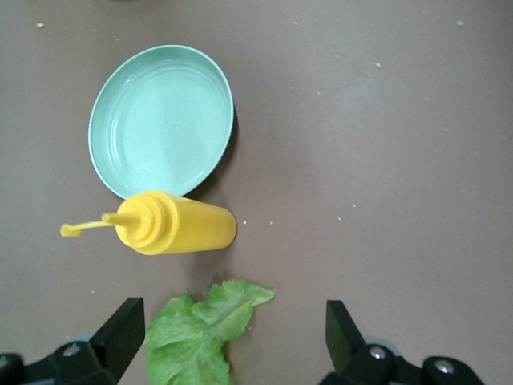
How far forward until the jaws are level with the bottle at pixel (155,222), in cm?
Approx. 5.4 cm
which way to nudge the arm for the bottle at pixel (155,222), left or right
Left
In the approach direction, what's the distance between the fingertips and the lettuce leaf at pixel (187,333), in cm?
Approx. 16.3 cm
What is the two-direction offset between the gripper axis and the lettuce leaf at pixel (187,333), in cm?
Left by 6.5 cm and down by 11.3 cm
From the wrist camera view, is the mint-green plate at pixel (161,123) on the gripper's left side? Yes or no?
Yes
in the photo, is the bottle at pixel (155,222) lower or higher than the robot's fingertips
Higher
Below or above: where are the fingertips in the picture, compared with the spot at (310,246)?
Below
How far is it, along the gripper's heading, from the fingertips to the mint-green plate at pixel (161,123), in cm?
Approx. 24.6 cm
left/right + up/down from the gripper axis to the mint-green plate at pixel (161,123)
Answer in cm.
Left by 11.0 cm and up by 12.1 cm
